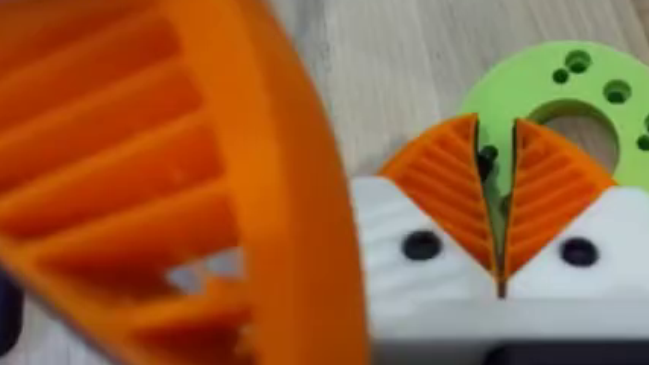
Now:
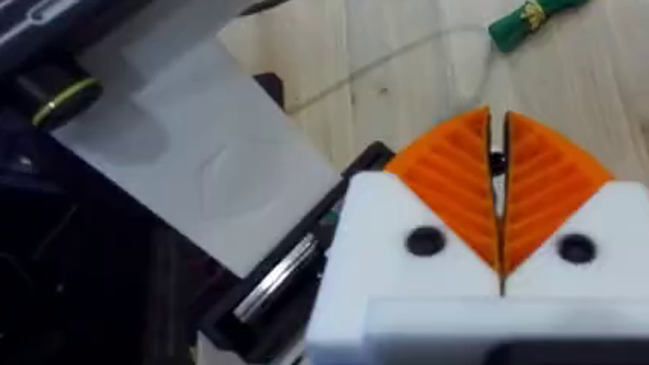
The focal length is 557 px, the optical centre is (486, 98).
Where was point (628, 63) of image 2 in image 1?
out of view
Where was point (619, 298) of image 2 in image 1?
on the gripper
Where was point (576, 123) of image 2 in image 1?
out of view
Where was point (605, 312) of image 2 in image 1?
on the gripper
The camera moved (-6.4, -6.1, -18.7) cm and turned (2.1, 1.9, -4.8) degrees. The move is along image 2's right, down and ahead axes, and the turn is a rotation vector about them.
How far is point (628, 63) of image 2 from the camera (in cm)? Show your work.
Match in image 1: out of view, so can't triangulate
Estimated depth ≈ 45.7 cm
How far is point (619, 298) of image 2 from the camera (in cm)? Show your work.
Match in image 1: it moves with the camera, so can't triangulate
Estimated depth ≈ 12.5 cm
